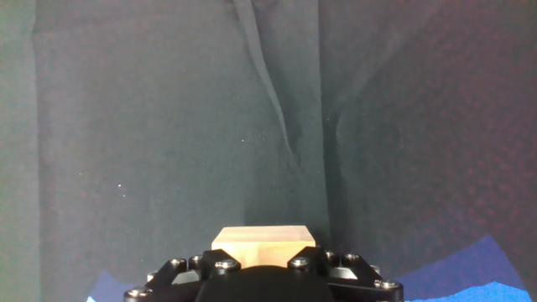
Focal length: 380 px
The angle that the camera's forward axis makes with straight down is 9°.
